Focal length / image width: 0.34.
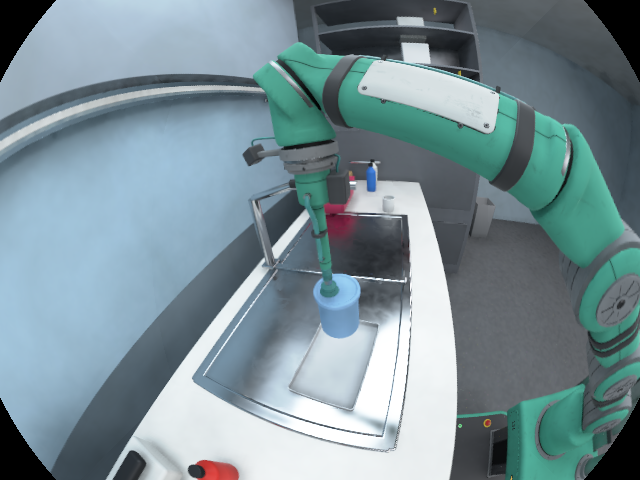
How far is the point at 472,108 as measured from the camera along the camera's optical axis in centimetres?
10.0

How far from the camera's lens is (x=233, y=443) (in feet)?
0.96

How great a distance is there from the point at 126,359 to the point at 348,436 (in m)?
1.24

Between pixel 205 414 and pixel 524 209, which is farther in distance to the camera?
pixel 524 209

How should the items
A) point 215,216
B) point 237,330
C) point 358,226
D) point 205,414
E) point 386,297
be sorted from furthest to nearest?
point 358,226 > point 215,216 > point 386,297 > point 237,330 > point 205,414

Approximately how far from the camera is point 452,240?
1.71 m

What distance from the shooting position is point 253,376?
451mm

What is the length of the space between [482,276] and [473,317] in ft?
1.96

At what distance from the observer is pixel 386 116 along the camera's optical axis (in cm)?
13.9

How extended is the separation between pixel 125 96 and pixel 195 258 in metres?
0.68

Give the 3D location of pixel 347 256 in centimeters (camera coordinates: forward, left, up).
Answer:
(84.7, -10.9, -6.5)

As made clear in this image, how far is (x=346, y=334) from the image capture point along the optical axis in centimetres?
37.2

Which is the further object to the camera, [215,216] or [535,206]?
[215,216]

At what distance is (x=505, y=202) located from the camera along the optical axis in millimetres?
2478

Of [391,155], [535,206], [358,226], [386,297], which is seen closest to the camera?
[535,206]

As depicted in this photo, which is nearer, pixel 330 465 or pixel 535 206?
pixel 535 206

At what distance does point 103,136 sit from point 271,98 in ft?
2.17

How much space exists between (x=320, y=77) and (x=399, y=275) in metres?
0.68

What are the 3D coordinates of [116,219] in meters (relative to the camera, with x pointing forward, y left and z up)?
(0.457, 0.638, 0.064)

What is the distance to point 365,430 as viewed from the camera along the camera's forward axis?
31.5 centimetres

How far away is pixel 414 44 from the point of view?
1.06m

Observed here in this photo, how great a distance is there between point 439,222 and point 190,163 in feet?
6.01

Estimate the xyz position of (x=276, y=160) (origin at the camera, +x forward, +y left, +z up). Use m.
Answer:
(1.369, 0.295, 0.538)
